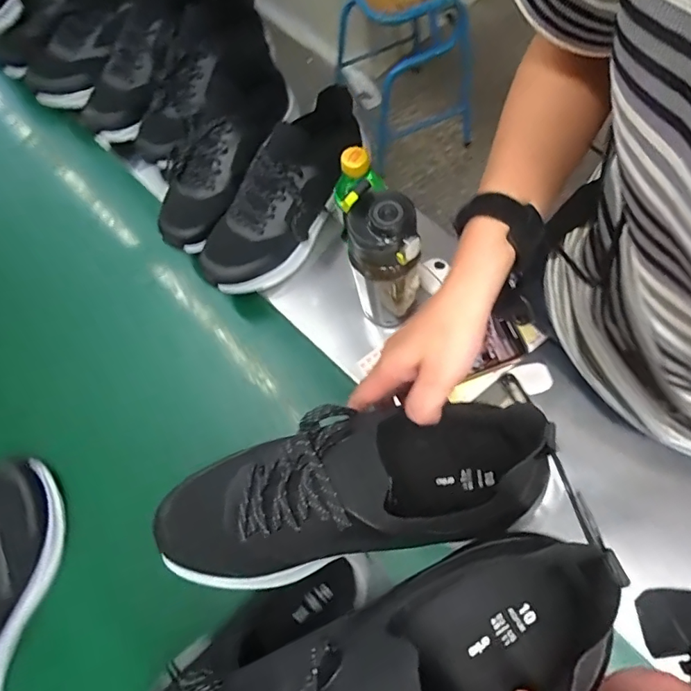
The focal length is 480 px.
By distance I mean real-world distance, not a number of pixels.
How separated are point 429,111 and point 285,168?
1438mm

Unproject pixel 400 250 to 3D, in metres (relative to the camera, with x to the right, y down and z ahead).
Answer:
(0.054, -0.091, 0.451)

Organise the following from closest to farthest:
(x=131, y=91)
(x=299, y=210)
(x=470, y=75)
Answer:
(x=299, y=210) < (x=131, y=91) < (x=470, y=75)

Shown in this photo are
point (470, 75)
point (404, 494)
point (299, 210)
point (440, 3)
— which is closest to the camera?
point (404, 494)

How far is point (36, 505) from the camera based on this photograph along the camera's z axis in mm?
582

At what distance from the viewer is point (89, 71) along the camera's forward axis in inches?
30.50

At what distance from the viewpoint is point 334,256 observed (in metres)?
0.689

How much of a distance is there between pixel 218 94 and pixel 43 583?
2.078 ft

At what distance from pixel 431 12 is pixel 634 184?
1.202 meters

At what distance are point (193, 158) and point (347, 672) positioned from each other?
616mm

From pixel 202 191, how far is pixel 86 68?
0.337 meters

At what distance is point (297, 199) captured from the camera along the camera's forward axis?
594mm

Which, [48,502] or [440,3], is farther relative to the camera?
[440,3]

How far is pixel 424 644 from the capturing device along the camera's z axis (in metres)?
0.279

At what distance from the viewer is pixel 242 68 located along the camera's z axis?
2.238 feet

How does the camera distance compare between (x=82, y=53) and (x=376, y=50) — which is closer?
(x=82, y=53)

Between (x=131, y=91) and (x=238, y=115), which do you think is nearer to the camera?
(x=238, y=115)

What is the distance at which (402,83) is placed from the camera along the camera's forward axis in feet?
5.470

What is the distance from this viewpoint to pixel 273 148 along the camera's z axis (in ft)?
1.898

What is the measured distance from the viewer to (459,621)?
0.280 m

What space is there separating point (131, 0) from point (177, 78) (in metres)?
0.161

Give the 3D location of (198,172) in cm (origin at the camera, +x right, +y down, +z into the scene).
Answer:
(-19.2, -23.0, 64.5)

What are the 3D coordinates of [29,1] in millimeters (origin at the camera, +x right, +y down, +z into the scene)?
(-491, -541, 781)
